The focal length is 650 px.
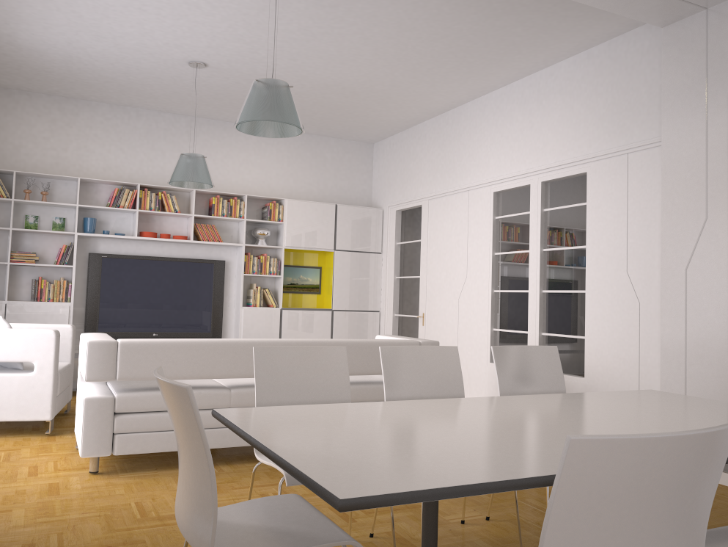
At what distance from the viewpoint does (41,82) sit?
24.1 ft

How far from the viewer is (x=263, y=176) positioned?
897 centimetres

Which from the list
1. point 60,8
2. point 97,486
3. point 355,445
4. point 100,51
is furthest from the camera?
point 100,51

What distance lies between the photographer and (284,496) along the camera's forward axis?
2.24 metres

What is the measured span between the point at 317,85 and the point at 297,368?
4.76 meters

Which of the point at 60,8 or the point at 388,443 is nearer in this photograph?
the point at 388,443

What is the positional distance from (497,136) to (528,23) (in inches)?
69.6

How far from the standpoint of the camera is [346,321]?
29.7ft

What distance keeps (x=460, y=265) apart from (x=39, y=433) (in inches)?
181

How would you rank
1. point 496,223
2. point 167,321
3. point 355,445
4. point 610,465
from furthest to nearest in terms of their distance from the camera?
1. point 167,321
2. point 496,223
3. point 355,445
4. point 610,465

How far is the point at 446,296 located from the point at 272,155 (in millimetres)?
3229

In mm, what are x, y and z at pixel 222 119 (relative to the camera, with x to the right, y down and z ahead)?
(-1890, -2057, 8646)

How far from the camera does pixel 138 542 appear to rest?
10.00ft

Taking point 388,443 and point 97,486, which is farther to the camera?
point 97,486

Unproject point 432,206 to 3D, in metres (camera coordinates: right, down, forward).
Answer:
(0.86, -0.84, 8.17)

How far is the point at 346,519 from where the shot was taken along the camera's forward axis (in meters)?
3.46

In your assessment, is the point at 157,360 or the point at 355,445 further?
the point at 157,360

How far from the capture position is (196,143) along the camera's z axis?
338 inches

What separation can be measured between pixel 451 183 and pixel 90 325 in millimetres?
4655

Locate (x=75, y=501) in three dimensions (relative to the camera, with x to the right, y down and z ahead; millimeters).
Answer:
(-1592, 1255, 3619)

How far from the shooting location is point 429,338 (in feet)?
26.6

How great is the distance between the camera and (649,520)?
51.4 inches

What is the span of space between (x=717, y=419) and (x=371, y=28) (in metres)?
4.22
